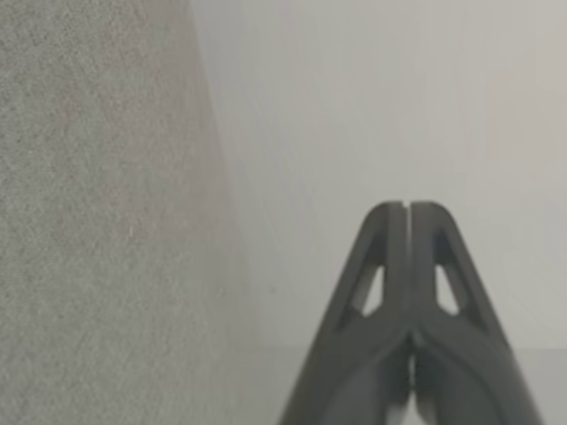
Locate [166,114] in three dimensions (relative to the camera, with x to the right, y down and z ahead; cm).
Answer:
(-5.6, -4.9, 34.6)

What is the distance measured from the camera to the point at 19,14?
22.8cm

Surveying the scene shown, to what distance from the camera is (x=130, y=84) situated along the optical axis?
0.305 meters

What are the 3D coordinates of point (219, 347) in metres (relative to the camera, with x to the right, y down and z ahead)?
(-0.037, 0.079, 0.448)

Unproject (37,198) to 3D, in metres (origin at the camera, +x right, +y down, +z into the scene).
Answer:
(-0.079, -0.006, 0.245)

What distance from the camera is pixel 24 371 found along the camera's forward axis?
245 mm

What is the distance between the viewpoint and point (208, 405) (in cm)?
43.0

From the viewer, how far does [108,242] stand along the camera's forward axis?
0.961 feet

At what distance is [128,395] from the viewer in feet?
1.048

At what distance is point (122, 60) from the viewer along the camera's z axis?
0.974ft

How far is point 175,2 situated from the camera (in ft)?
1.189

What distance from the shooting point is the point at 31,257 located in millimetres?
243
